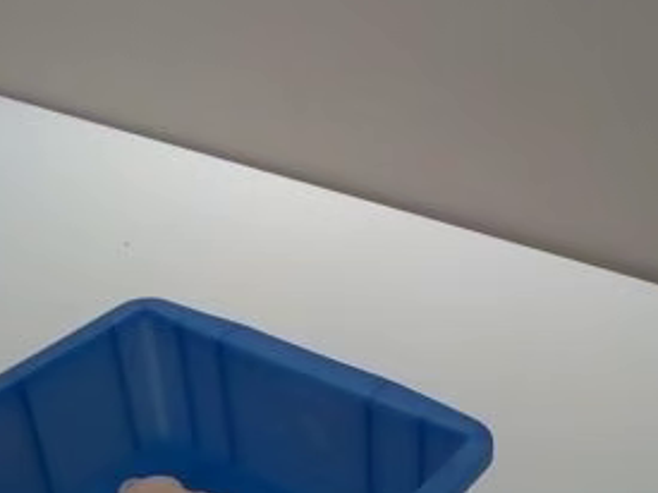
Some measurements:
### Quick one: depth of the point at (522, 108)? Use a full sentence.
The point at (522, 108) is at a depth of 0.578 m.

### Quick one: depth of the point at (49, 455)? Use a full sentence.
The point at (49, 455) is at a depth of 0.386 m.

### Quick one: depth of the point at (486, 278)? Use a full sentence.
The point at (486, 278) is at a depth of 0.565 m.

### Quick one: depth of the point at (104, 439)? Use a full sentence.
The point at (104, 439) is at a depth of 0.409 m.

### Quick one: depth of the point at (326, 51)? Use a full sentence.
The point at (326, 51) is at a depth of 0.654 m.

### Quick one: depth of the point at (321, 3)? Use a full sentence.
The point at (321, 3) is at a depth of 0.640 m.

